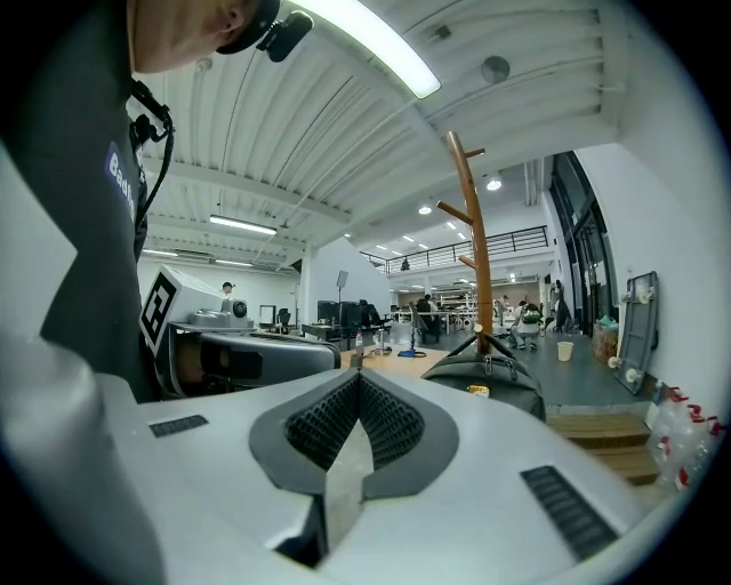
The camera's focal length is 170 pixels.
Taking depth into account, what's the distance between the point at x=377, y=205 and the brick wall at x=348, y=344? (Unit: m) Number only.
brick wall not visible

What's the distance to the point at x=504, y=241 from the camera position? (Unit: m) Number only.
4.17

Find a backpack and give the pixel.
x=499, y=378

